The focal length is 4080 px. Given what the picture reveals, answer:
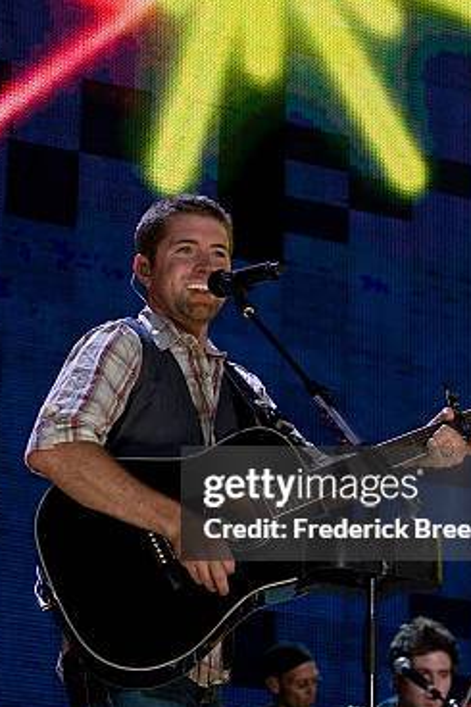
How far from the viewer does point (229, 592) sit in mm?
6830

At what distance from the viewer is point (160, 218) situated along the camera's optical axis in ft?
24.2

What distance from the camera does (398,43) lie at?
14.7m

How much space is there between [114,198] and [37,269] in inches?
21.0

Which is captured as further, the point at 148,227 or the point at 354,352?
the point at 354,352

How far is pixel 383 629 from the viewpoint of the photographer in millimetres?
13625

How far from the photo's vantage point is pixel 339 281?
14.2m

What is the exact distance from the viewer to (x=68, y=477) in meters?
6.76

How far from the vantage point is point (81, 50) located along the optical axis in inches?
528

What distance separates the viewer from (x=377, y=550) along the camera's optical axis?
6.78 m

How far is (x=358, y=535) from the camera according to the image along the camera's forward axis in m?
6.82

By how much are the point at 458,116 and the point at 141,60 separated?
1739mm

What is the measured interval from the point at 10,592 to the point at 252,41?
257cm

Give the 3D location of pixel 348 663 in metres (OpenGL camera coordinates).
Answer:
(0.38, -1.03, -13.56)

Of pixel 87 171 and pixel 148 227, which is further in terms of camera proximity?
pixel 87 171

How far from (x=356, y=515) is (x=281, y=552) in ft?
0.52

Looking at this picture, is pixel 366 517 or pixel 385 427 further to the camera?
pixel 385 427

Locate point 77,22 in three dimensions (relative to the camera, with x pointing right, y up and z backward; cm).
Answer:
(-52, 109, -1343)

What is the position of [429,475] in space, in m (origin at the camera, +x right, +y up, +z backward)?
(0.37, -0.23, -7.72)

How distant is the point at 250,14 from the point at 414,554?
7.47m

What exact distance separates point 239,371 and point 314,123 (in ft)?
22.6
